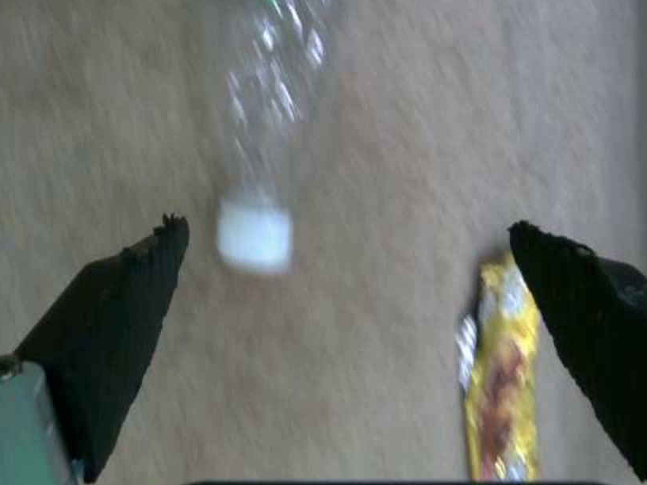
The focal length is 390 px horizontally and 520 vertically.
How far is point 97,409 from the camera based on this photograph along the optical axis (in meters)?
0.07

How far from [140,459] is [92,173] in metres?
0.10

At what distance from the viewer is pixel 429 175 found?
0.792 ft

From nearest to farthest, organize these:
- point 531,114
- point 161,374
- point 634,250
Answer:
point 161,374 < point 531,114 < point 634,250

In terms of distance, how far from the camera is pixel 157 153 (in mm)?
161

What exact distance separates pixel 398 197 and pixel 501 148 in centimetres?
9.7

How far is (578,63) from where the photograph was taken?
31.0 cm

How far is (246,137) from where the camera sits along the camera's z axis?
18.0cm

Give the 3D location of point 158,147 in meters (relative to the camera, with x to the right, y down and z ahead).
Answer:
(-0.069, -0.030, 0.161)

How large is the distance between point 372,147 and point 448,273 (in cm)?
9.0

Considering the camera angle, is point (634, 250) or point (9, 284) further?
point (634, 250)

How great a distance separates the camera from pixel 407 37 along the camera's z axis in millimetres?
222

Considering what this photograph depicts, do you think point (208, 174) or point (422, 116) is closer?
point (208, 174)

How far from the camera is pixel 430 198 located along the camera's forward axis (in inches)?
9.62

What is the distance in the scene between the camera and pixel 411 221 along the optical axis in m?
0.24

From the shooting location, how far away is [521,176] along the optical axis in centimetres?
28.9

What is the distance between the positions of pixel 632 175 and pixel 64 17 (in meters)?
0.46

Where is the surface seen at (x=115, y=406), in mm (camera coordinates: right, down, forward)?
(-43, 25, 79)

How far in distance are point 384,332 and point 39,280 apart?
0.572ft

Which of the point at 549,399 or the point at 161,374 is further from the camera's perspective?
the point at 549,399

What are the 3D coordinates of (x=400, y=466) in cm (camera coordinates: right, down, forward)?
(5.1, 11.1, 25.7)

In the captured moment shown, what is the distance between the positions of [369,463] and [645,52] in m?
0.38

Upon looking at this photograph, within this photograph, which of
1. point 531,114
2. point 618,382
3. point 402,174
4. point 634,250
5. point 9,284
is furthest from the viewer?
point 634,250
